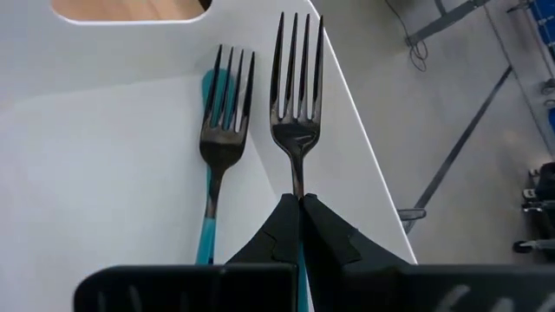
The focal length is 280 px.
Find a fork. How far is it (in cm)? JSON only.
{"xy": [222, 138], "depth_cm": 16.3}
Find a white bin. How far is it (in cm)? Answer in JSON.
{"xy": [102, 169], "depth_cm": 13.8}
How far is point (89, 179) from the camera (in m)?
0.134
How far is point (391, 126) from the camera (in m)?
1.754
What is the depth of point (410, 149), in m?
1.818
